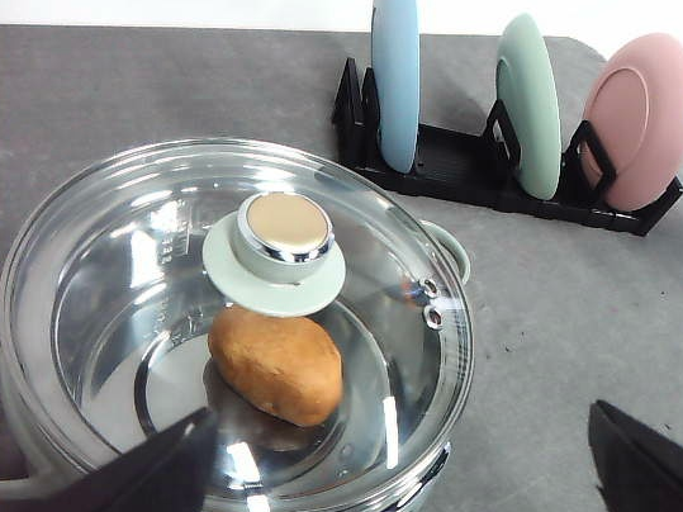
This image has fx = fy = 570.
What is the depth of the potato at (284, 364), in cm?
34.8
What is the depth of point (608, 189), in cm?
69.6
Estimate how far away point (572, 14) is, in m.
1.066
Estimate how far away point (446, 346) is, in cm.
33.5
